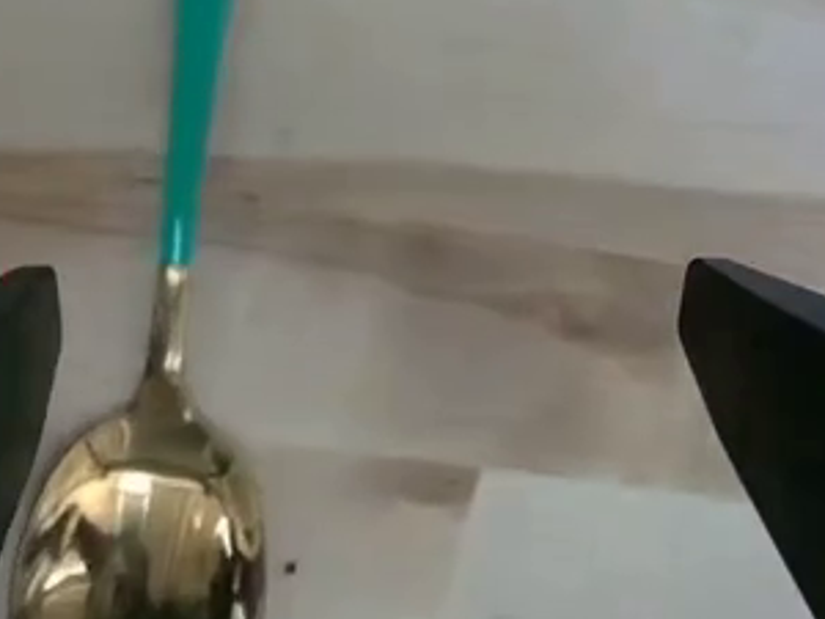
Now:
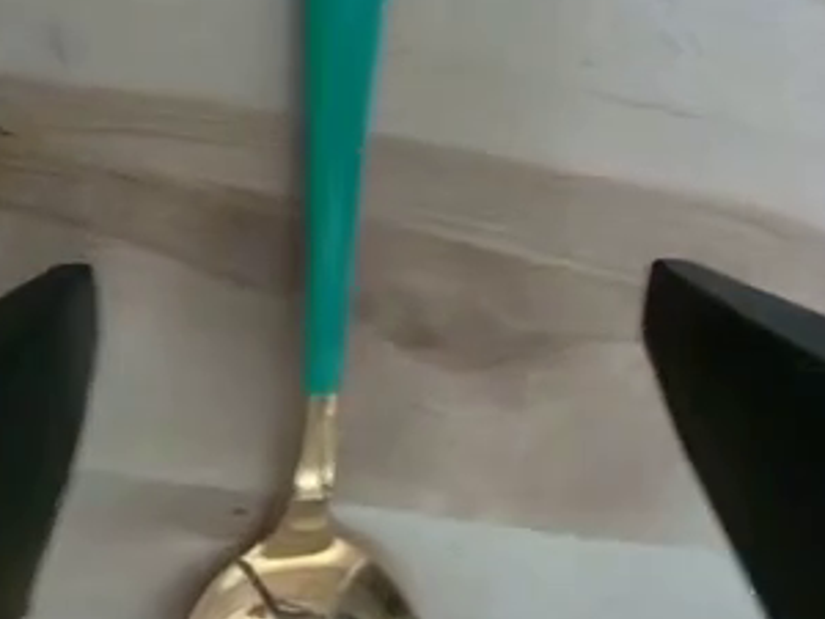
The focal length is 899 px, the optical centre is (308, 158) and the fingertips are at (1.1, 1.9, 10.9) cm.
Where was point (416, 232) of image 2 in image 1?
[563, 245]
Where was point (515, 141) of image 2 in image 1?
[626, 165]
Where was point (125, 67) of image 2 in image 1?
[336, 145]
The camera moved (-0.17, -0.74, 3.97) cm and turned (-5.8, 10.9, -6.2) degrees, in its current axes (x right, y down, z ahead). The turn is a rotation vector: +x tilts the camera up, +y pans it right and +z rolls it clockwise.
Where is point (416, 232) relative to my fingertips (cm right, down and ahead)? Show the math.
In image 1: (563, 245)
Lens distortion: small
Corrected for the turn = (563, 245) rotated by (5.8, -10.9, 6.2) degrees = (379, 169)
Disparity in y = 169 - 232 = -63 px
Pixels from centre = 169 - 158 = 11 px
Depth = (focal length · move down - pixels from centre · move ahead) / disparity = (899 · (-0.74) - 11 · 3.97) / (-63) = (-665.26 - 43.67) / (-63) = -708.93 / (-63) = 11.3 cm
Right of the camera = (x - centre x) · depth / focal length = (416 - 308) · 11.3 / 899 = 1.4 cm
Down from the camera = (y - centre y) · depth / focal length = (232 - 158) · 11.3 / 899 = 0.9 cm
Offset = (right, down, depth) - fingertips = (1.4, 0.9, 11.3) - (1.1, 1.9, 10.9) = (0.3, -1.0, 0.4) cm
If I closed now, would that point be between the fingertips? maybe
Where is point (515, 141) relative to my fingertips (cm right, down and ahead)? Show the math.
In image 1: (626, 165)
Lens distortion: small
Corrected for the turn = (626, 165) rotated by (5.8, -10.9, 6.2) degrees = (447, 99)
Disparity in x = 447 - 515 = -68 px
Pixels from centre = 447 - 308 = 139 px
Depth = (focal length · move right - pixels from centre · move ahead) / disparity = (899 · (-0.17) - 139 · 3.97) / (-68) = (-152.83 - 551.83) / (-68) = -704.66 / (-68) = 10.4 cm
Right of the camera = (x - centre x) · depth / focal length = (515 - 308) · 10.4 / 899 = 2.4 cm
Down from the camera = (y - centre y) · depth / focal length = (141 - 158) · 10.4 / 899 = -0.2 cm
Offset = (right, down, depth) - fingertips = (2.4, -0.2, 10.4) - (1.1, 1.9, 10.9) = (1.3, -2.1, -0.5) cm
If I closed now, would that point be between the fingertips? no
